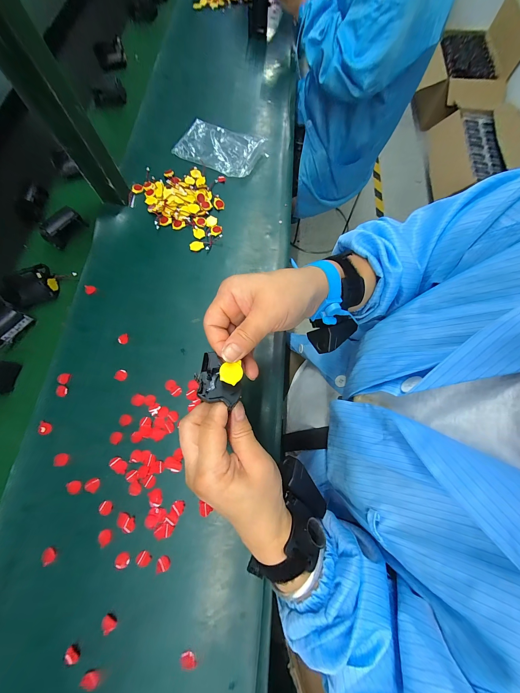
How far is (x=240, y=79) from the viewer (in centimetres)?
61.4

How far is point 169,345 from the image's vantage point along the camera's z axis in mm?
389

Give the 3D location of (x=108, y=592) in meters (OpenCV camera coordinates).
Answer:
(-0.182, 0.296, 0.292)

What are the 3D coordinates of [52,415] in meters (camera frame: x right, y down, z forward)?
(-0.300, 0.099, 0.351)

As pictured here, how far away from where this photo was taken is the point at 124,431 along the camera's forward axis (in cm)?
34.8

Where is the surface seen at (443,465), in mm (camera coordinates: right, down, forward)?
(122, 79, 161)

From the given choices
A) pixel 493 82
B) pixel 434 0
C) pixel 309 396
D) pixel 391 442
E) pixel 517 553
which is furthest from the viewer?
pixel 493 82

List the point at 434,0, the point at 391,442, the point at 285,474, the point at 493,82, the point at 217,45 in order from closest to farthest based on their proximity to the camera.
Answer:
the point at 391,442
the point at 285,474
the point at 434,0
the point at 217,45
the point at 493,82

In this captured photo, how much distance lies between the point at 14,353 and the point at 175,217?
1.159 ft

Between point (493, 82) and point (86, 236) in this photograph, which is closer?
point (86, 236)

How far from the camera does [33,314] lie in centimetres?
41.0

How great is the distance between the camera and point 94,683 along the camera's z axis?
266 mm

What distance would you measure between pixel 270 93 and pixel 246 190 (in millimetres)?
342

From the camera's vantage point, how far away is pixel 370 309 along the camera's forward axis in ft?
0.965

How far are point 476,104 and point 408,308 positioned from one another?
199.7cm

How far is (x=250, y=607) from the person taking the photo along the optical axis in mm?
292

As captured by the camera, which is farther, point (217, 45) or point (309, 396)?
point (217, 45)

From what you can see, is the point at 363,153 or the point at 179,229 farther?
the point at 363,153

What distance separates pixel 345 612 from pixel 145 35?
4.607 feet

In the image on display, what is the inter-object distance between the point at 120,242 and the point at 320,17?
722mm

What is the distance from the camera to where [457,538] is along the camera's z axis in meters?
0.161

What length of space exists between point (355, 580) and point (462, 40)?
2694mm

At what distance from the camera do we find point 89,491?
321 millimetres
